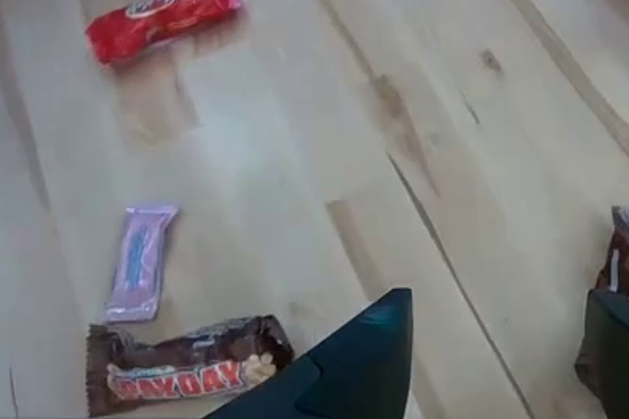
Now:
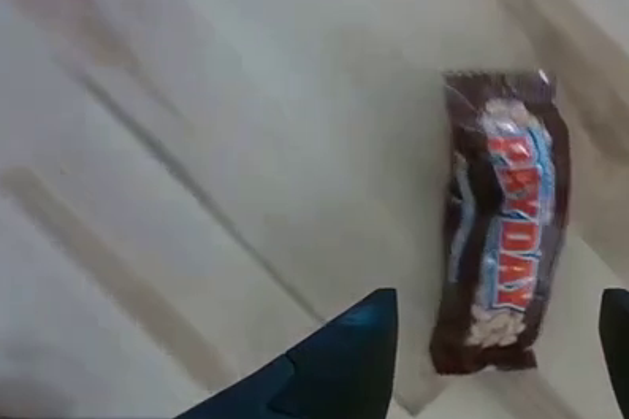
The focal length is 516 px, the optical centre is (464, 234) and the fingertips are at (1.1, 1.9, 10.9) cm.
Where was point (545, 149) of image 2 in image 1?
out of view
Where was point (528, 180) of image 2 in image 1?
out of view
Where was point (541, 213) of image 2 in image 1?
out of view
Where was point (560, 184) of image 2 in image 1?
out of view
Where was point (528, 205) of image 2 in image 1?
out of view
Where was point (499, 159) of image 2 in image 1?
out of view
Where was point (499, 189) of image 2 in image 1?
out of view
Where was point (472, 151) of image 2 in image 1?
[625, 248]
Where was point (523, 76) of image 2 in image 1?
out of view
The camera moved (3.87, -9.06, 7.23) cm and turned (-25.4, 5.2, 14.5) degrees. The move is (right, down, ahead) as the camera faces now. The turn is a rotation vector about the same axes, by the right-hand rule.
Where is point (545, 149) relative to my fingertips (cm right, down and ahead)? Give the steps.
Match in image 1: out of view, so can't triangulate
Depth ≈ 15.3 cm
Right of the camera = (x - centre x) * depth / focal length = (545 - 464) * 15.3 / 516 = 2.4 cm
Down from the camera = (y - centre y) * depth / focal length = (149 - 234) * 15.3 / 516 = -2.5 cm
Offset = (right, down, depth) - fingertips = (2.4, -2.5, 15.3) - (1.1, 1.9, 10.9) = (1.3, -4.4, 4.4) cm
Would closing now pinch that exact spot? no
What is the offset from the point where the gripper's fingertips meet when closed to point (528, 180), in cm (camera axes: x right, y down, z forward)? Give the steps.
Match in image 1: out of view, so can't triangulate
Depth ≈ 15.2 cm
Right of the camera = (x - centre x) * depth / focal length = (528 - 464) * 15.2 / 516 = 1.9 cm
Down from the camera = (y - centre y) * depth / focal length = (180 - 234) * 15.2 / 516 = -1.6 cm
Offset = (right, down, depth) - fingertips = (1.9, -1.6, 15.2) - (1.1, 1.9, 10.9) = (0.8, -3.5, 4.3) cm
Would closing now pinch that exact spot? no
